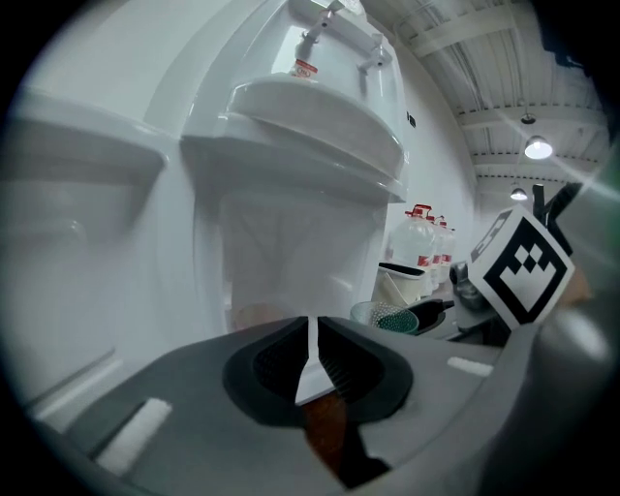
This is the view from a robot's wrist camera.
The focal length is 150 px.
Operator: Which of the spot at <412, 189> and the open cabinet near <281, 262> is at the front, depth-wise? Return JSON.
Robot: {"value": "open cabinet near <281, 262>"}
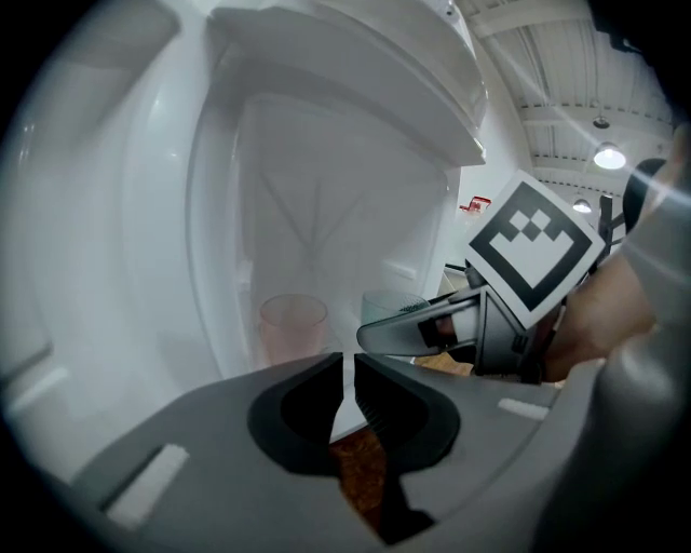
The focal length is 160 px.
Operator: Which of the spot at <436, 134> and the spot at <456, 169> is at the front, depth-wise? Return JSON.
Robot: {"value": "spot at <436, 134>"}
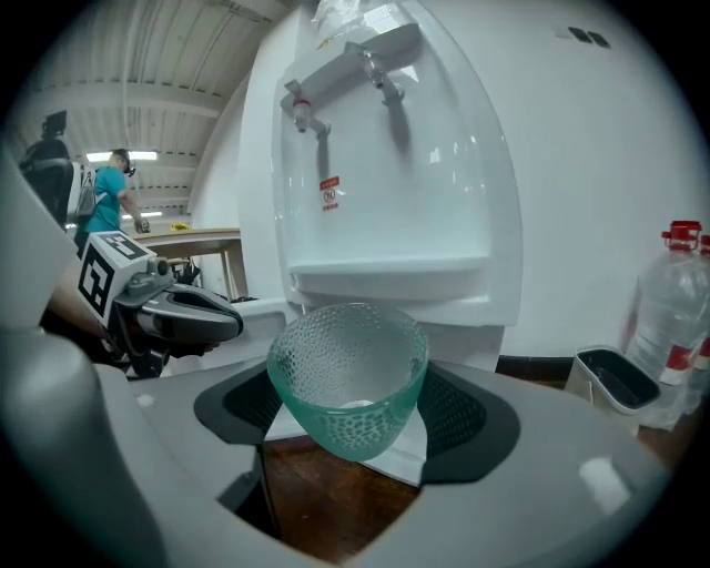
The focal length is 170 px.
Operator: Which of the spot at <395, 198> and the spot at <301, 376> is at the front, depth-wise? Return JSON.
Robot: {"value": "spot at <301, 376>"}
